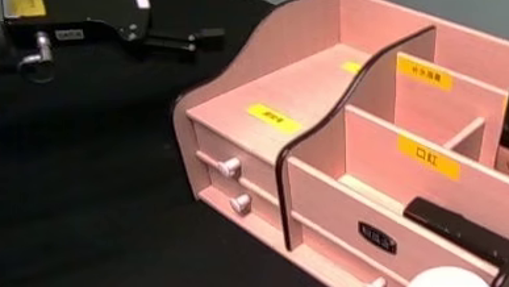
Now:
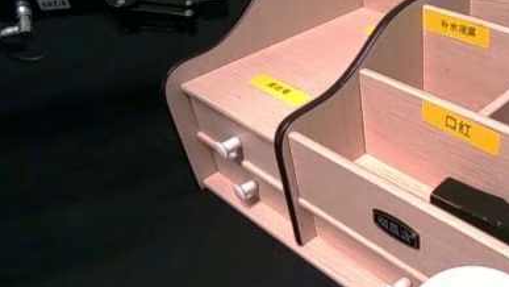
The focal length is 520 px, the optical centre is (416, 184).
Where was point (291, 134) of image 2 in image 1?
[290, 159]
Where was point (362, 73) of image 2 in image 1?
[347, 108]
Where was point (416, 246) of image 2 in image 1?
[393, 252]
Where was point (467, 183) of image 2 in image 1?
[433, 202]
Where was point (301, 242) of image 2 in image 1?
[291, 248]
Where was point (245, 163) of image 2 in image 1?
[242, 180]
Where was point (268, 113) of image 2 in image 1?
[265, 139]
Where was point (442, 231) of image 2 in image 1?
[415, 240]
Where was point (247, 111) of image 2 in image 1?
[247, 136]
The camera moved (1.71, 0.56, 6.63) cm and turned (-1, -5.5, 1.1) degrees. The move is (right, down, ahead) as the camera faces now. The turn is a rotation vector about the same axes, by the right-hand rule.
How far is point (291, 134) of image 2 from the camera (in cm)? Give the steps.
In image 1: (290, 159)
Lens distortion: small
Corrected for the turn = (290, 159) rotated by (1, 5.5, -1.1) degrees = (341, 152)
Shift in x = 341 - 291 = 50 px
Pixels from centre = 341 - 416 = -75 px
Depth = (focal length * move right - pixels from centre * move ahead) / shift = (520 * 1.71 - (-75) * 6.63) / 50 = (889.2 - (-497.25)) / 50 = 1386.45 / 50 = 27.7 cm
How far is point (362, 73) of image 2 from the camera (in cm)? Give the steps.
In image 1: (347, 108)
Lens distortion: small
Corrected for the turn = (347, 108) rotated by (1, 5.5, -1.1) degrees = (396, 100)
Shift in x = 396 - 362 = 34 px
Pixels from centre = 396 - 416 = -20 px
Depth = (focal length * move right - pixels from centre * move ahead) / shift = (520 * 1.71 - (-20) * 6.63) / 34 = (889.2 - (-132.6)) / 34 = 1021.8 / 34 = 30.1 cm
